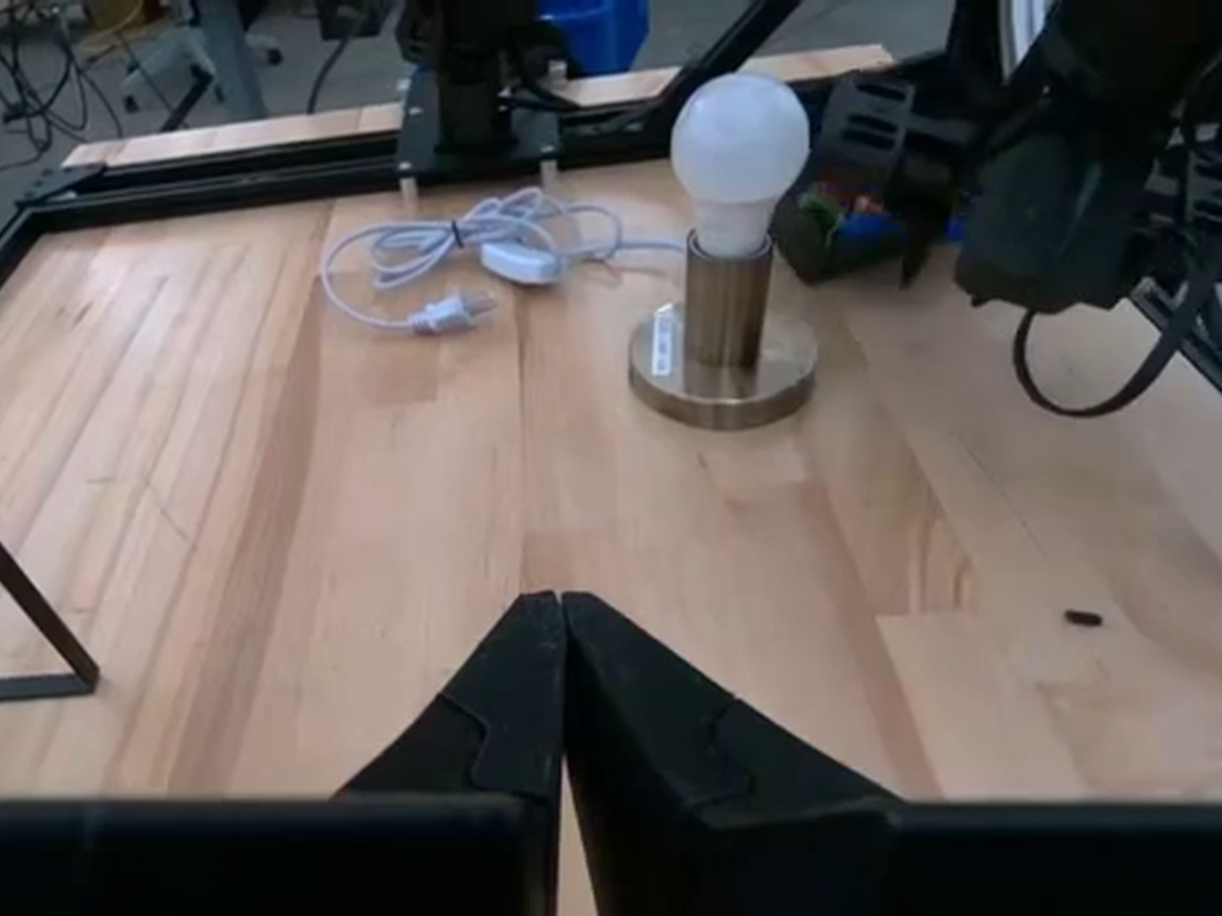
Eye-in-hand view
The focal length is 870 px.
> The white bulb: how wide in centimeters? Roughly is fine. Leave out the unit.
5
> What is the longest measurement of the white bulb in centimeters? Roughly is fine. Leave out the unit.
8
